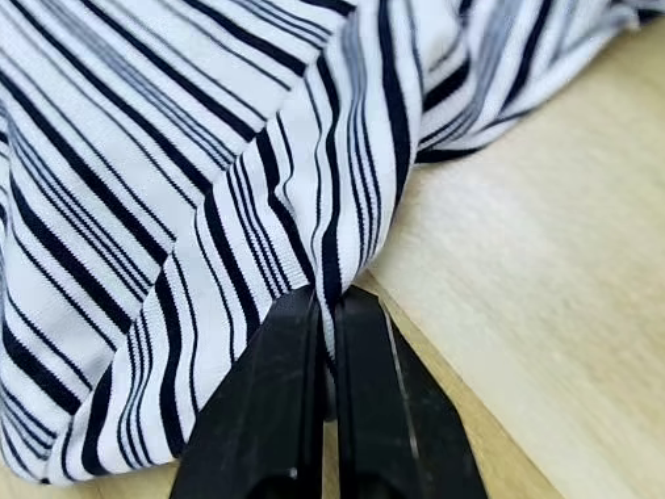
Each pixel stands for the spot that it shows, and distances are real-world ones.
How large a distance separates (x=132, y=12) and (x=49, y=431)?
13.1 centimetres

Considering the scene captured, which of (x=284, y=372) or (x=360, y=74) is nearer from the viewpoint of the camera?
(x=284, y=372)

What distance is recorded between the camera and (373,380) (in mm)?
63

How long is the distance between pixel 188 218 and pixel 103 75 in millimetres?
61

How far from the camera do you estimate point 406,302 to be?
0.288 feet

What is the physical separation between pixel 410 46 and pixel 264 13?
5.1 centimetres

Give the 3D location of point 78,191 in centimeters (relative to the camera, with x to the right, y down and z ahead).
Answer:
(-7.8, -1.8, 12.4)

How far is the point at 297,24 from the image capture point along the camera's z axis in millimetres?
113

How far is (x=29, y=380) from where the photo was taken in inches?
4.42

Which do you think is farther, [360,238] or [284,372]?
[360,238]

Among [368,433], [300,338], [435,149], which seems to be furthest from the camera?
[435,149]

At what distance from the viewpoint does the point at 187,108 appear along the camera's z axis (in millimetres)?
120

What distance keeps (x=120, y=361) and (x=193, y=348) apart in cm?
2.4

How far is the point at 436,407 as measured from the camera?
60mm

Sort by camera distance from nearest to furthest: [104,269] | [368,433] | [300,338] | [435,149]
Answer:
[368,433], [300,338], [435,149], [104,269]

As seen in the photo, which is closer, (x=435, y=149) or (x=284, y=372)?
(x=284, y=372)

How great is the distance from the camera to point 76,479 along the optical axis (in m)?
0.10

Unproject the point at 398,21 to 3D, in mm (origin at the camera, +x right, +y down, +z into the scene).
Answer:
(15, -52, 94)

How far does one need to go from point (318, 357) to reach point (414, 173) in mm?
49

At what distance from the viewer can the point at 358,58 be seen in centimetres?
9.9

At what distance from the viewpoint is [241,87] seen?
0.12 meters

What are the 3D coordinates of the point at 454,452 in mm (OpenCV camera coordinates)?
(17, 28, 54)

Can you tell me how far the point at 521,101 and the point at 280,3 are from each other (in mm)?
72
